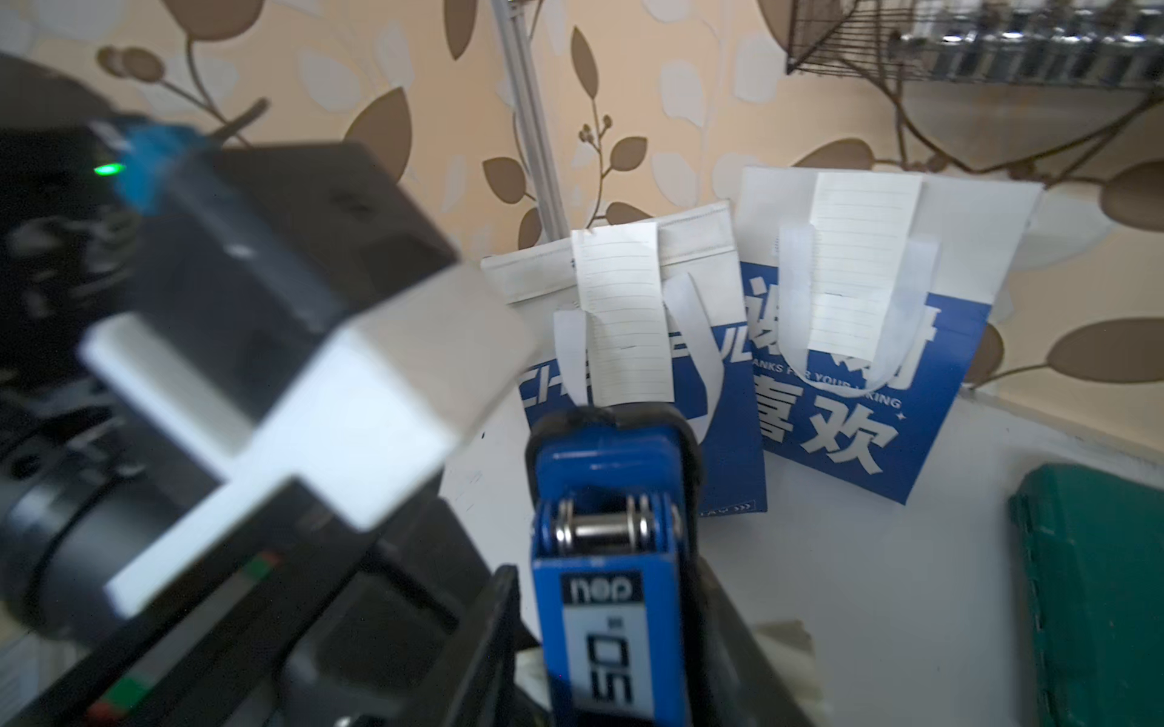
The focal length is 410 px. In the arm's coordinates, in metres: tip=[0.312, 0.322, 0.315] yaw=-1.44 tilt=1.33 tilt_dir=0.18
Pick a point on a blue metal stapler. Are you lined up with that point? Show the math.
Blue metal stapler: pixel (608, 598)
Where the gripper would land if it went straight down: (594, 588)
Gap right in the picture ≈ 0.006 m
Gap up in the picture ≈ -0.011 m
Picture right, in the arm's axes = (cos(yaw), sin(yaw)) = (cos(-1.44), sin(-1.44)) = (0.130, -0.991)
Picture up, in the arm's axes = (-sin(yaw), cos(yaw)) = (0.991, 0.130)
Move = gap right · picture right + gap up · picture up = 0.006 · (0.130, -0.991) + (-0.011) · (0.991, 0.130) = (-0.010, -0.007) m
Target = tip + move = (0.312, 0.322) + (-0.010, -0.007) = (0.302, 0.315) m
Distance to move = √((-0.010)² + (-0.007)²) = 0.012 m
Lined up (within 0.02 m)? 0.012 < 0.02, so yes
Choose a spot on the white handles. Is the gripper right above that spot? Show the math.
White handles: pixel (794, 283)
Where the gripper would land if it went straight down: (594, 588)
Gap right in the picture ≈ 0.155 m
Gap up in the picture ≈ 0.272 m
Picture right, in the arm's axes = (cos(yaw), sin(yaw)) = (cos(-1.44), sin(-1.44)) = (0.130, -0.991)
Picture up, in the arm's axes = (-sin(yaw), cos(yaw)) = (0.991, 0.130)
Move = gap right · picture right + gap up · picture up = 0.155 · (0.130, -0.991) + 0.272 · (0.991, 0.130) = (0.290, -0.118) m
Target = tip + move = (0.312, 0.322) + (0.290, -0.118) = (0.602, 0.204) m
Distance to move = √(0.290² + (-0.118)²) = 0.313 m
Lined up (within 0.02 m)? 0.313 ≥ 0.02, so no
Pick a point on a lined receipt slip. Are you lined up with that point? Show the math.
Lined receipt slip: pixel (859, 265)
Where the gripper would land if it went straight down: (594, 588)
Gap right in the picture ≈ 0.203 m
Gap up in the picture ≈ 0.266 m
Picture right, in the arm's axes = (cos(yaw), sin(yaw)) = (cos(-1.44), sin(-1.44)) = (0.130, -0.991)
Picture up, in the arm's axes = (-sin(yaw), cos(yaw)) = (0.991, 0.130)
Move = gap right · picture right + gap up · picture up = 0.203 · (0.130, -0.991) + 0.266 · (0.991, 0.130) = (0.290, -0.167) m
Target = tip + move = (0.312, 0.322) + (0.290, -0.167) = (0.602, 0.155) m
Distance to move = √(0.290² + (-0.167)²) = 0.335 m
Lined up (within 0.02 m)? 0.335 ≥ 0.02, so no
